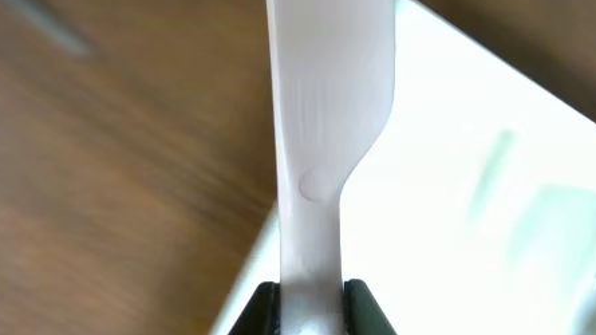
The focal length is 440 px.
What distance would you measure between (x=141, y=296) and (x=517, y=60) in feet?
0.830

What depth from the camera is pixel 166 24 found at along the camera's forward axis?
21.8 centimetres

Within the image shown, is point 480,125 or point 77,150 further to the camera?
point 480,125

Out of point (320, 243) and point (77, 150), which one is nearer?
point (320, 243)

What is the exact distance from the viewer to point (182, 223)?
0.767ft

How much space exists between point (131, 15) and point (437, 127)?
6.85 inches

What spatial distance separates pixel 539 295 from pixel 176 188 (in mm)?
244

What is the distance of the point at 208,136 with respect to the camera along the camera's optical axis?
9.03 inches

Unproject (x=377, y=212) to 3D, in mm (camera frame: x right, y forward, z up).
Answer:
(46, 253, -26)

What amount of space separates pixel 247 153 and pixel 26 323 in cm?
14.1

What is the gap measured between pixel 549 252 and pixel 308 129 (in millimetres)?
260

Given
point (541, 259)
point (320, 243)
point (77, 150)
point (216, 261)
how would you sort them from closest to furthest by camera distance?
point (320, 243) < point (77, 150) < point (216, 261) < point (541, 259)

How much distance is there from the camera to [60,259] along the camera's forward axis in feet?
0.743

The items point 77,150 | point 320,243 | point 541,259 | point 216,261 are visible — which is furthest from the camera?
point 541,259

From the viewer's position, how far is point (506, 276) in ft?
0.917

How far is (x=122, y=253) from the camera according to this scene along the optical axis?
0.231m

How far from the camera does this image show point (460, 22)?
0.797ft

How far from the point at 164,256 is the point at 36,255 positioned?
61 mm

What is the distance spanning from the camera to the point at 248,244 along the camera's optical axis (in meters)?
0.242

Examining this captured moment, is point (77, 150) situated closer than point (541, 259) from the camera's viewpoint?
Yes

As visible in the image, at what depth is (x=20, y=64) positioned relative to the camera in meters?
0.210

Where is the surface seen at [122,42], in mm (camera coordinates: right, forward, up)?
(-86, 215, 62)

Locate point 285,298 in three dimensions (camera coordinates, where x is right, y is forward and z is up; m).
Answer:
(-0.003, 0.099, -0.029)
